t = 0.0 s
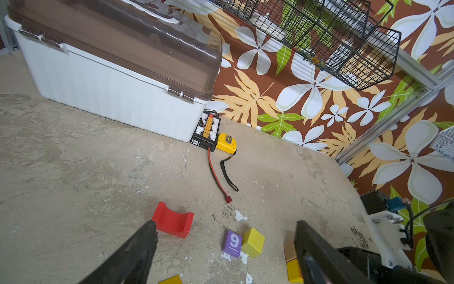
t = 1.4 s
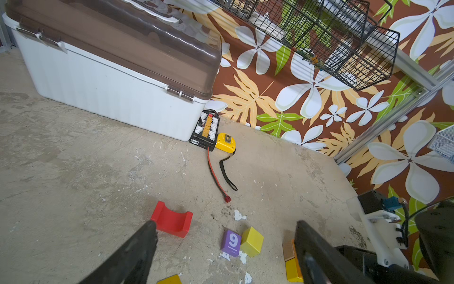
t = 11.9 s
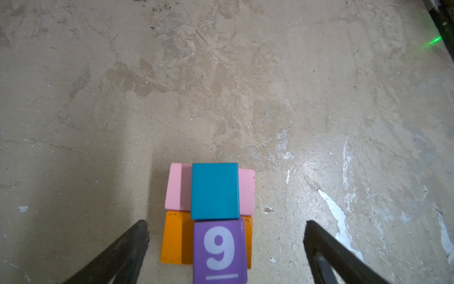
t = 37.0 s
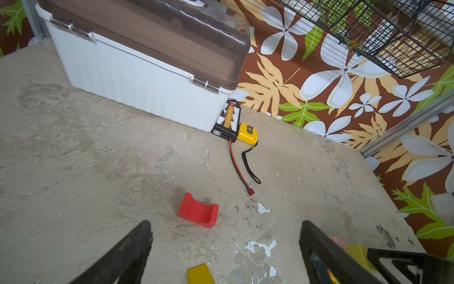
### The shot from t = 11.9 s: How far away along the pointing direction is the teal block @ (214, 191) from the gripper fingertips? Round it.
1cm

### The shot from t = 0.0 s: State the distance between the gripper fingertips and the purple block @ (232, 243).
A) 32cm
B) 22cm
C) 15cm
B

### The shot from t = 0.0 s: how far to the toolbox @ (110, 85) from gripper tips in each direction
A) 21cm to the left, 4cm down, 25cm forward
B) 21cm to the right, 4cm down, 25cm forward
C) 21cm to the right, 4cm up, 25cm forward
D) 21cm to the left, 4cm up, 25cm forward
D

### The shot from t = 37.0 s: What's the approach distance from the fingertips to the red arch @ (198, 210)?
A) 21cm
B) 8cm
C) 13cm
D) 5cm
C

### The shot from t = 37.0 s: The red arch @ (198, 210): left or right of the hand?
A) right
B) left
B

